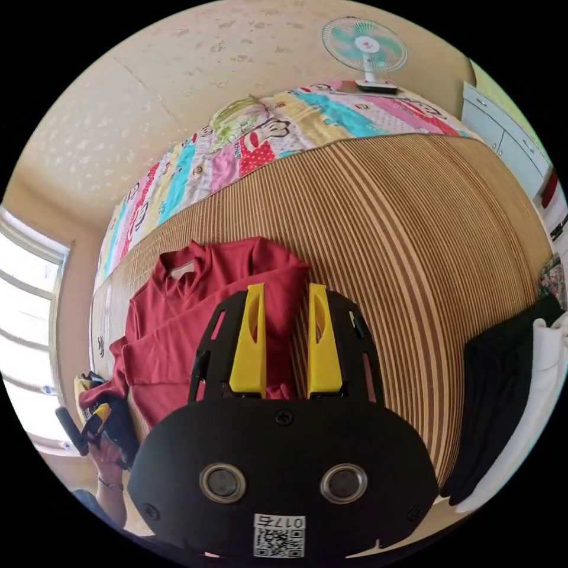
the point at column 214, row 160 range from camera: 478mm.
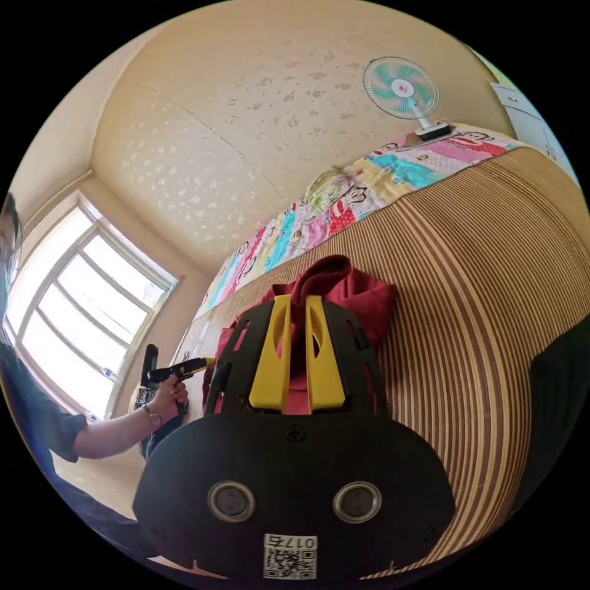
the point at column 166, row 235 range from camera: 1610mm.
